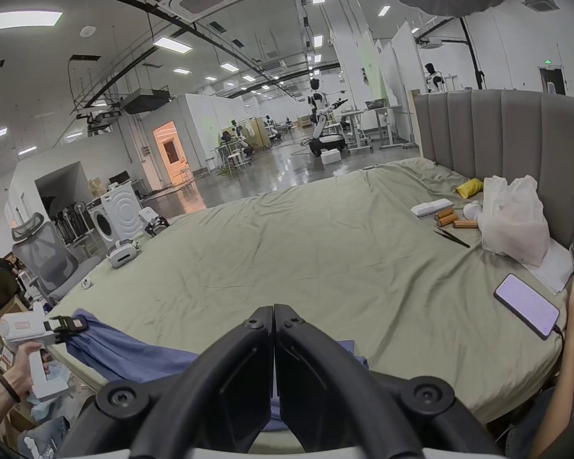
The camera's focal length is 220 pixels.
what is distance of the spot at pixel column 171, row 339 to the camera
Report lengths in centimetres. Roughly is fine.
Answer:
43
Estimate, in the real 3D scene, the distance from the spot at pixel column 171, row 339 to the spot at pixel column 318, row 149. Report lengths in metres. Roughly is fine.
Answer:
4.06
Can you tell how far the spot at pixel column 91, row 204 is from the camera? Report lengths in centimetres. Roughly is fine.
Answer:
214
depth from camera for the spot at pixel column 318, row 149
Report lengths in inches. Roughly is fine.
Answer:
156
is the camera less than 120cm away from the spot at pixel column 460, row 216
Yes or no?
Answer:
yes
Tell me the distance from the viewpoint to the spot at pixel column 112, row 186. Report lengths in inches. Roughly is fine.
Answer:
92
